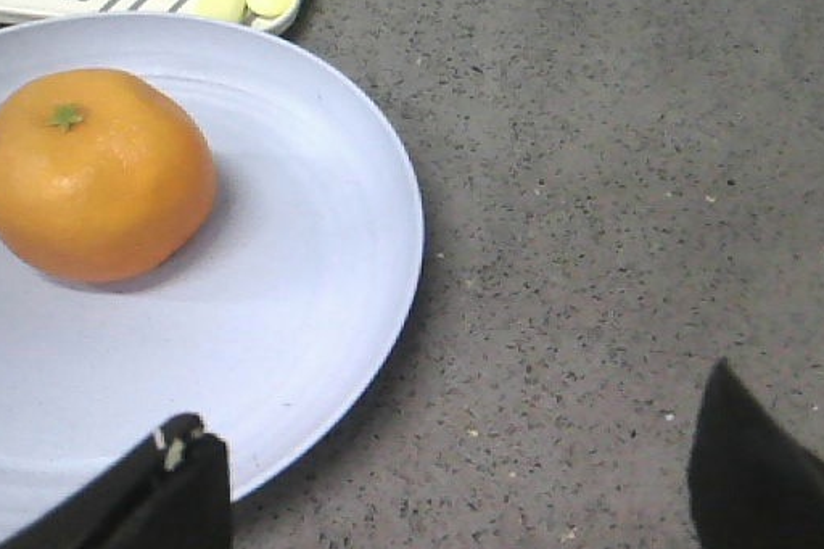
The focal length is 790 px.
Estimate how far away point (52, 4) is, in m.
0.376
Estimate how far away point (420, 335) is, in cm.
28.8
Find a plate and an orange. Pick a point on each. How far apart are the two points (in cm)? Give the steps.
Plate: pixel (271, 321), depth ≈ 28.1 cm
Orange: pixel (95, 169), depth ≈ 24.8 cm
Difference in the image plane ≈ 6.9 cm
Depth difference = 28.1 - 24.8 = 3.3 cm
Straight-line distance = √(difference in the image plane² + depth difference²) = √(6.9² + 3.3²) = 7.6 cm
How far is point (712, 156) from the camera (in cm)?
35.1
